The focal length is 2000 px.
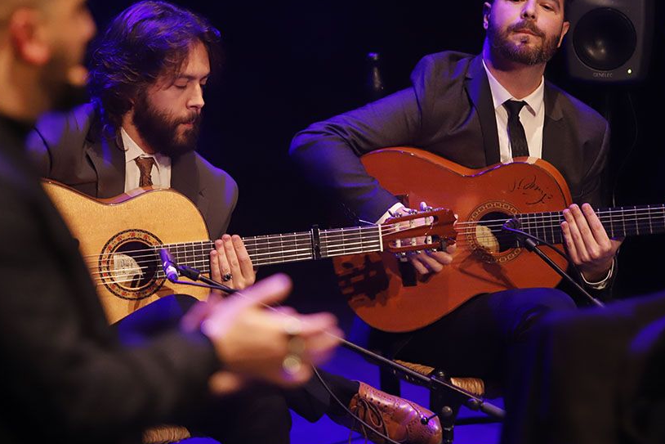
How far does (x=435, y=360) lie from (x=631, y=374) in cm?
336

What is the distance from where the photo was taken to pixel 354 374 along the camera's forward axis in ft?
36.9

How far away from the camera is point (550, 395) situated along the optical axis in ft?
11.8

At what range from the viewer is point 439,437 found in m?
6.39

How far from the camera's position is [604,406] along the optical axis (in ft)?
11.6

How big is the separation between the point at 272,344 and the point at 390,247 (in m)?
3.76

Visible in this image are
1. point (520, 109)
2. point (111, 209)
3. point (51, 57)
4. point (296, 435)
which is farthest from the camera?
point (296, 435)

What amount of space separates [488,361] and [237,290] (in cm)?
148

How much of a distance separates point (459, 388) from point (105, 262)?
1.20m

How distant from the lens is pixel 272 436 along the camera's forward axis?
5.71 metres

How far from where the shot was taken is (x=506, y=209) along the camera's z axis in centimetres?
721

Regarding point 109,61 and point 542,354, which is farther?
point 109,61

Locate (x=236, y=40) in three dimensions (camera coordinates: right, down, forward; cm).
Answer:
(-52, -98, 1079)

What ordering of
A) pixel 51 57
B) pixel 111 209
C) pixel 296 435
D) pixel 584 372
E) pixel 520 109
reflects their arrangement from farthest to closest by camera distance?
pixel 296 435 > pixel 520 109 > pixel 111 209 > pixel 584 372 > pixel 51 57

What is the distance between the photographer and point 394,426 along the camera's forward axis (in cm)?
638

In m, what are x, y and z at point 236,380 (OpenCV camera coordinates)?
(-0.15, 0.25, 3.19)

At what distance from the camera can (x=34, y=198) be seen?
2.87 m

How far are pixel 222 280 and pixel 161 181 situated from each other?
60 centimetres

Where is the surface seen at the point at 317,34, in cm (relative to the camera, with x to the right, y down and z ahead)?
(-8, -104, 1113)

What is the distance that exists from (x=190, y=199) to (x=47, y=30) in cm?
396

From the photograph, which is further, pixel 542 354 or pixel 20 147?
pixel 542 354

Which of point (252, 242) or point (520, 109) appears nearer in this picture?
point (252, 242)

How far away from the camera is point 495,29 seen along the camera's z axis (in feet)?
25.8
